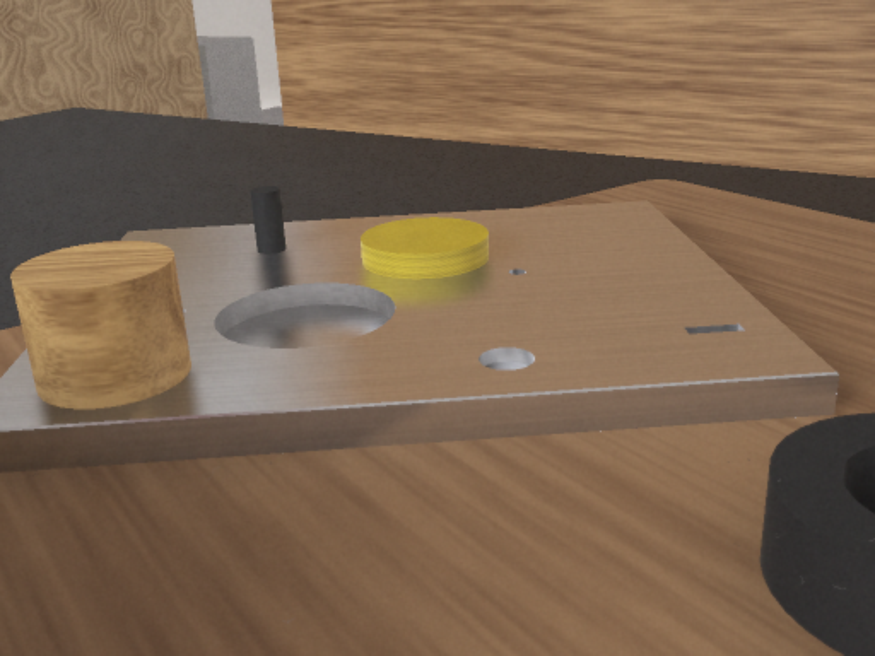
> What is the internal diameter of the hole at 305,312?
2 inches
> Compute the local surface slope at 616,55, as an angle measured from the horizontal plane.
90°
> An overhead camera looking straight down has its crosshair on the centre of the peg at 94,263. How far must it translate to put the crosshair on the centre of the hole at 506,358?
4 inches
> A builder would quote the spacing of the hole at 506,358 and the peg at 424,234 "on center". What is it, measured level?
3 inches
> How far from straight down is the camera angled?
68°
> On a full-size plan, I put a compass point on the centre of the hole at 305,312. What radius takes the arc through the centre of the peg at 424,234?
2 inches
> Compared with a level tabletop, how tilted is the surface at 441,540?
0°
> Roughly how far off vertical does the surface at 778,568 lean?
0°
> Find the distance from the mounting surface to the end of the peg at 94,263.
1 inch
